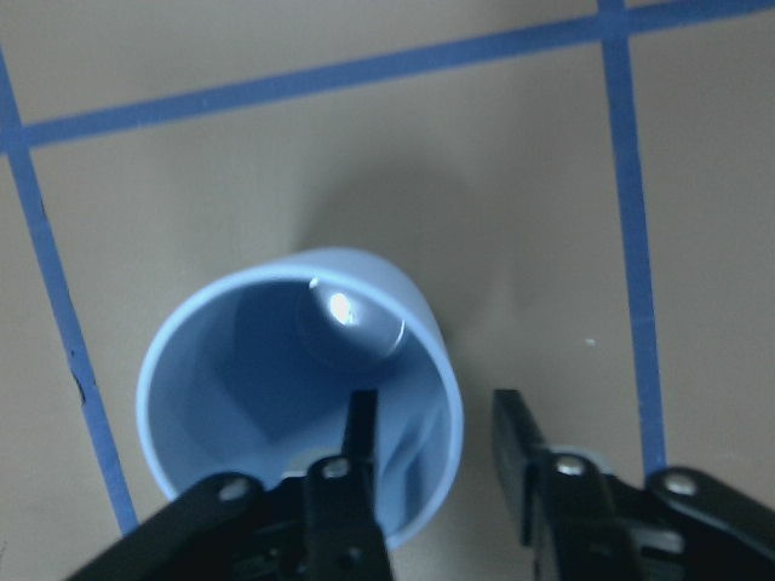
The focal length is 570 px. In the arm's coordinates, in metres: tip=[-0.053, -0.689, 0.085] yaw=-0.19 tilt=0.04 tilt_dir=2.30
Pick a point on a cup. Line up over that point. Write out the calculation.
Cup: at (251, 372)
Spot straight below the gripper: (437, 425)
Offset right in the picture ≈ -0.064 m
Offset up in the picture ≈ 0.004 m
Picture right, in the arm's axes = (cos(yaw), sin(yaw)) = (cos(-0.19), sin(-0.19)) = (0.982, -0.189)
Picture up, in the arm's axes = (-sin(yaw), cos(yaw)) = (0.189, 0.982)
Move = offset right × picture right + offset up × picture up = -0.064 × (0.982, -0.189) + 0.004 × (0.189, 0.982) = (-0.062, 0.016) m
Goal = tip + move = (-0.053, -0.689) + (-0.062, 0.016) = (-0.115, -0.673) m
Distance to move = √((-0.062)² + 0.016²) = 0.064 m
Lined up already (within 0.02 m)? 0.064 ≥ 0.02, so no
